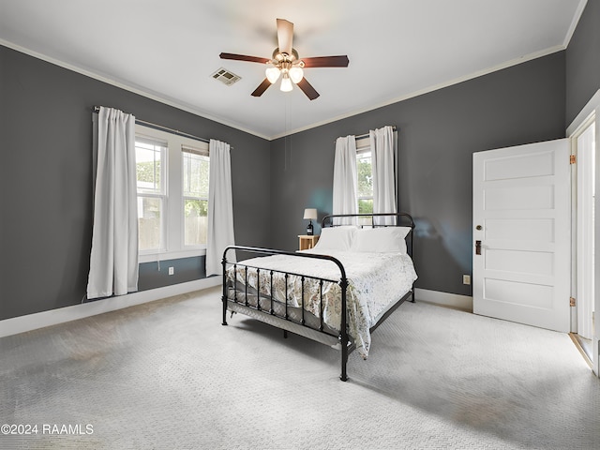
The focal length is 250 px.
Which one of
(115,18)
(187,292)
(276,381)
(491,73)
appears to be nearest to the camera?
(276,381)

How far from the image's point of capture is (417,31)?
2438 mm

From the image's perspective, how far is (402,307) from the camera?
3352mm

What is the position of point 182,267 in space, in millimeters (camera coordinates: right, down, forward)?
(-1840, 667, 3979)

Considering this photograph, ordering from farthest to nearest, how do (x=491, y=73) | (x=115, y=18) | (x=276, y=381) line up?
(x=491, y=73) → (x=115, y=18) → (x=276, y=381)

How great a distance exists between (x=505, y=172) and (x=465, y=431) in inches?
105

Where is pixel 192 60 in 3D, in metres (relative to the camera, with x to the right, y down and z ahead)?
(-1.20, -1.84, 2.84)

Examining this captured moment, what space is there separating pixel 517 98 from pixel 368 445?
3.77m

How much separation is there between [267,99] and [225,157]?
4.07ft

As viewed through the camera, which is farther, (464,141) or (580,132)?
(464,141)

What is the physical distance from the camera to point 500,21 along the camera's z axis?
2.33m

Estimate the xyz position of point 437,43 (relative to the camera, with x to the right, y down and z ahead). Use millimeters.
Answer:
(1412, -1865, 2615)

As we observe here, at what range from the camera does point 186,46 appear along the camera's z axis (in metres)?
2.61

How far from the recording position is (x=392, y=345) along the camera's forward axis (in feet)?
7.70

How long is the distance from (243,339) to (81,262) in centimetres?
221

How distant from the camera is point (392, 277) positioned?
2.61m

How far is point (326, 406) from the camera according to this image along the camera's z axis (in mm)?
1591

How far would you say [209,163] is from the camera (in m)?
4.26

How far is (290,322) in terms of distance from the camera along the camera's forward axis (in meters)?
2.22

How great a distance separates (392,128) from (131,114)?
11.8ft

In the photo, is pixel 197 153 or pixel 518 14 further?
pixel 197 153

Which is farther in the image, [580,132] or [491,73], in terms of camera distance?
[491,73]

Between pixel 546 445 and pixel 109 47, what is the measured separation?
4559 millimetres
